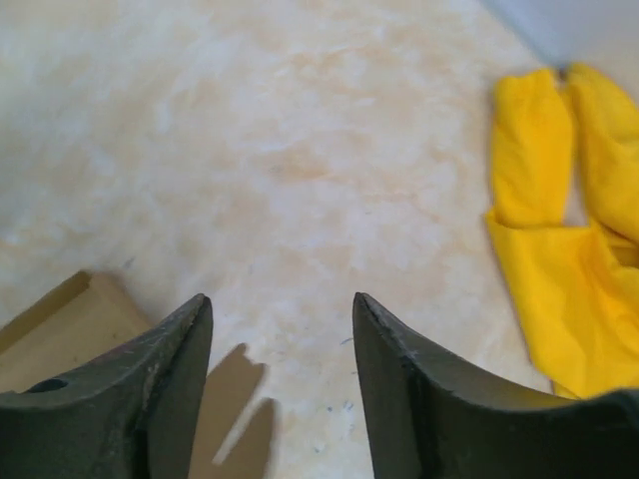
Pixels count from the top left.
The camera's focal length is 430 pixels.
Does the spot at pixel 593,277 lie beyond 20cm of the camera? Yes.
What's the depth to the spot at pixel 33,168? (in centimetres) About 29.1cm.
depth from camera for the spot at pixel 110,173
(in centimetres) About 30.8cm.
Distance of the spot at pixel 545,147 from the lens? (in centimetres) About 40.9cm.
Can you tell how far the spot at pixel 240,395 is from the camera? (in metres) About 0.330m.
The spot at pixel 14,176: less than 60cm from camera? Yes.
